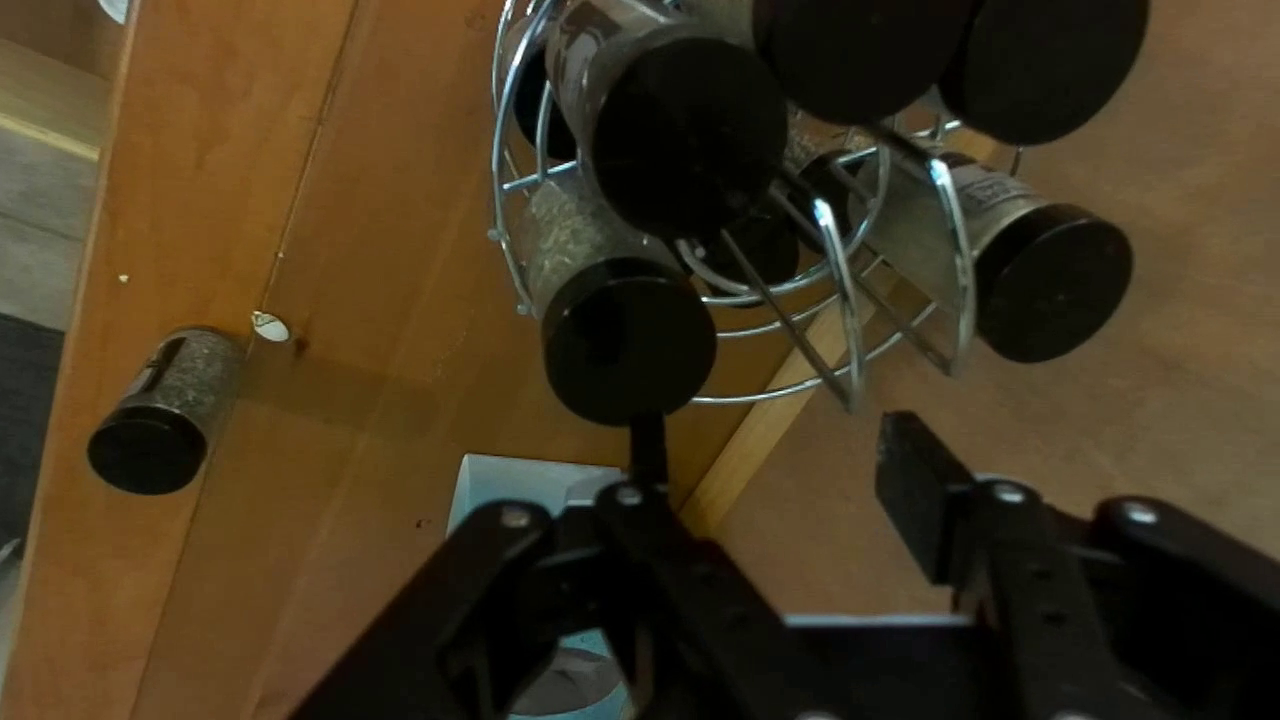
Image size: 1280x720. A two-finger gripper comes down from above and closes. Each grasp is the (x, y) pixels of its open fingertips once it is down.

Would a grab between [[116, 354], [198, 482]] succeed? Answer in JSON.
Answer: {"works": true}

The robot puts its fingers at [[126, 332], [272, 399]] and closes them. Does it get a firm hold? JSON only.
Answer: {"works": false, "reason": "misses"}

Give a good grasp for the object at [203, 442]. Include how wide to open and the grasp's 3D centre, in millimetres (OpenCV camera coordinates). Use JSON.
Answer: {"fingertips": [[92, 389], [235, 451]], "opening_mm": 65, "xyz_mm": [-226, 27, 347]}

